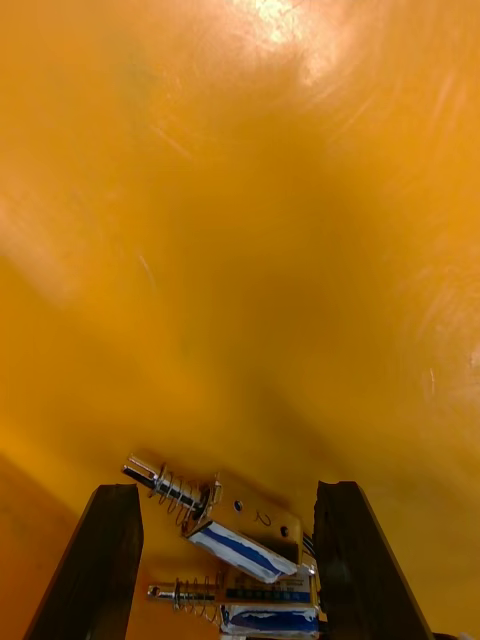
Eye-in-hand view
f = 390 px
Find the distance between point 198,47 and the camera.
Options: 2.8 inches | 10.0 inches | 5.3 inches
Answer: 2.8 inches
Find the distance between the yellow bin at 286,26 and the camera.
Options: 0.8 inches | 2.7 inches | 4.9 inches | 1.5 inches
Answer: 2.7 inches
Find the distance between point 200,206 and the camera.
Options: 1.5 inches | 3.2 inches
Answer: 3.2 inches
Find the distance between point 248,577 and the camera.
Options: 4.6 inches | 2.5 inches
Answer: 4.6 inches
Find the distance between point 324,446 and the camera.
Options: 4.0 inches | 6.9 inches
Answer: 4.0 inches
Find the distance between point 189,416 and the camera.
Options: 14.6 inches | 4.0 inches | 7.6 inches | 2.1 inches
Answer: 4.0 inches
